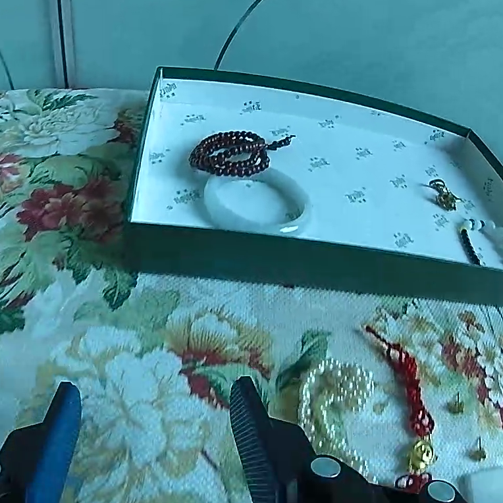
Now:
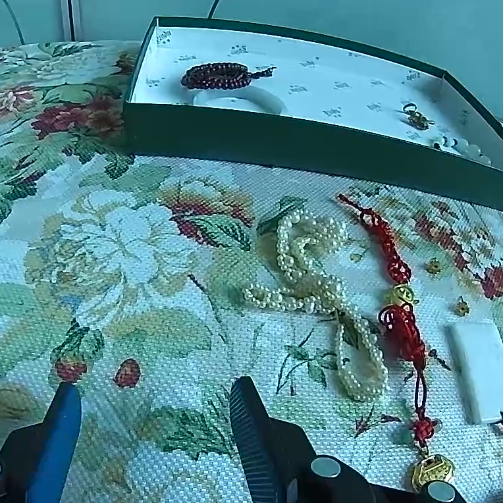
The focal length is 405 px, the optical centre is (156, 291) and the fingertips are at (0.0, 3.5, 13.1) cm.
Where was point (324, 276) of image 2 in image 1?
[346, 446]
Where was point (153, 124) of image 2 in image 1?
[158, 245]
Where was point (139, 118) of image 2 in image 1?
[143, 237]
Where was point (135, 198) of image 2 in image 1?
[138, 340]
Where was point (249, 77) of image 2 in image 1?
[266, 151]
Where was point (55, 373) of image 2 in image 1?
out of view
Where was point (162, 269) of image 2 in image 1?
[170, 443]
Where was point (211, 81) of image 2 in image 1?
[224, 164]
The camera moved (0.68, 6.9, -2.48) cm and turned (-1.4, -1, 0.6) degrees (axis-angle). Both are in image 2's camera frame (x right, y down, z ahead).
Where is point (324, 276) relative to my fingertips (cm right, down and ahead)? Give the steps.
Match in image 1: (346, 446)
Lens distortion: too large to triangulate
Depth by eye ≈ 16.9 cm
Right of the camera ≈ 7.5 cm
Down from the camera ≈ -0.7 cm
Offset = (right, down, depth) - fingertips = (7.5, -0.7, 16.9) - (0.0, 3.5, 13.1) = (7.5, -4.2, 3.8) cm
Between the fingers? no
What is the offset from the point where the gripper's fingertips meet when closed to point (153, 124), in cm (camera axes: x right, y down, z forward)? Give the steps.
Match in image 1: (158, 245)
Lens distortion: too large to triangulate
Depth by eye ≈ 21.9 cm
Right of the camera ≈ -0.2 cm
Down from the camera ≈ -9.6 cm
Offset = (right, down, depth) - fingertips = (-0.2, -9.6, 21.9) - (0.0, 3.5, 13.1) = (-0.2, -13.1, 8.8) cm
Between the fingers? no
